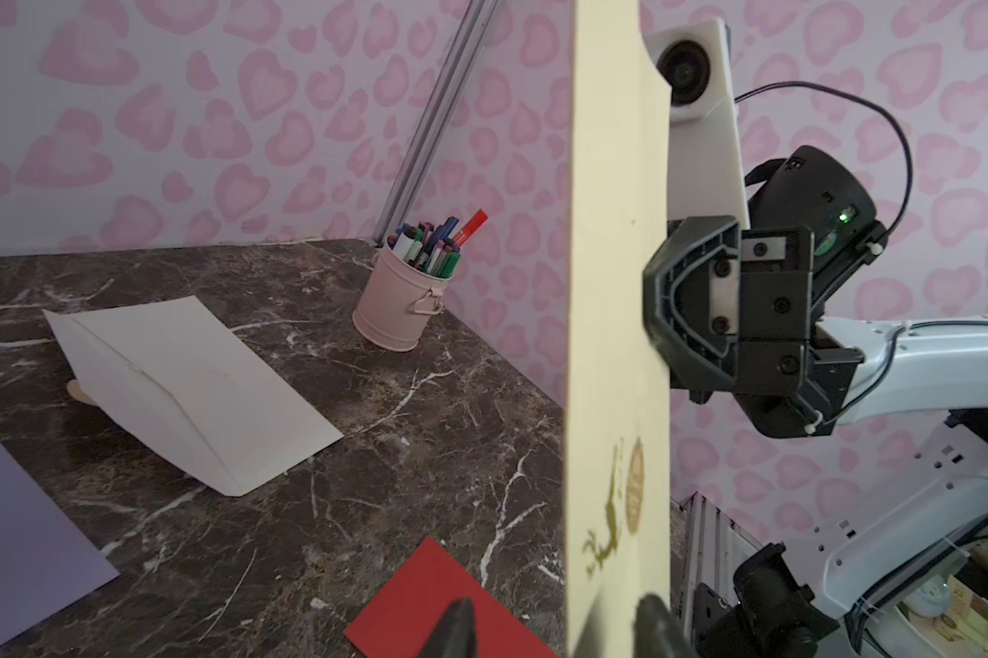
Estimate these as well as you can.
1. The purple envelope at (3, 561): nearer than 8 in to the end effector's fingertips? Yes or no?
No
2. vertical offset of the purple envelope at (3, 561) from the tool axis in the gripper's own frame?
Down by 5.1 in
